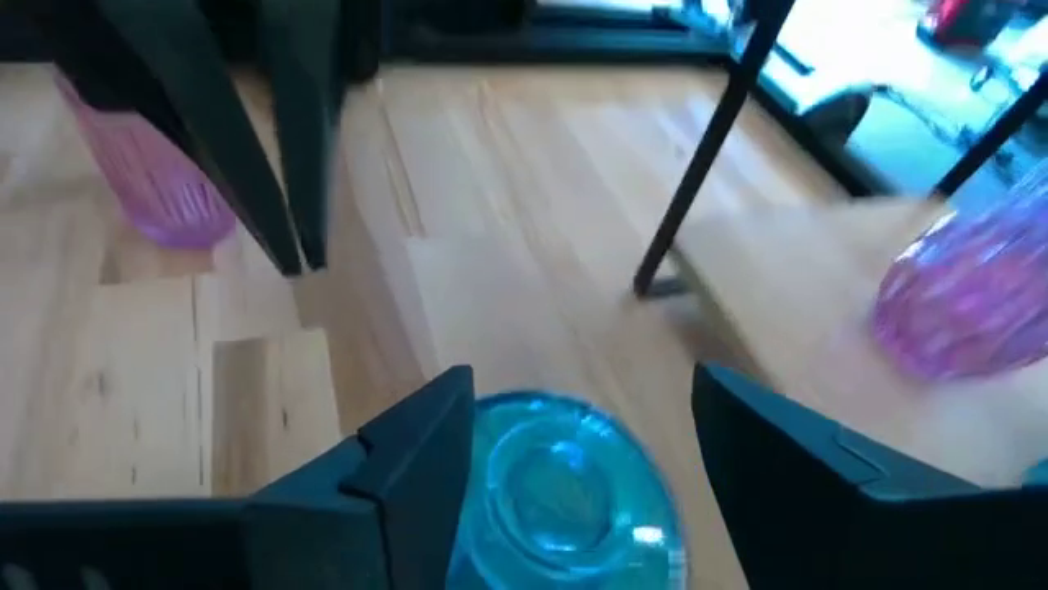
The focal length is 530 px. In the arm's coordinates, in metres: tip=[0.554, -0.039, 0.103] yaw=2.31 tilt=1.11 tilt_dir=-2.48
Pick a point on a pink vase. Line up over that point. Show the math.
Pink vase: pixel (176, 210)
Spot straight below the gripper: (511, 555)
Gap right in the picture ≈ -0.162 m
Gap up in the picture ≈ 0.130 m
Picture right, in the arm's axes = (cos(yaw), sin(yaw)) = (cos(2.31), sin(2.31)) = (-0.674, 0.739)
Picture up, in the arm's axes = (-sin(yaw), cos(yaw)) = (-0.739, -0.674)
Move = gap right × picture right + gap up × picture up = -0.162 × (-0.674, 0.739) + 0.130 × (-0.739, -0.674) = (0.013, -0.207) m
New position = tip + move = (0.554, -0.039) + (0.013, -0.207) = (0.567, -0.246) m
Distance to move = √(0.013² + (-0.207)²) = 0.207 m
Lined up before moving (within 0.02 m)? 0.207 ≥ 0.02, so no
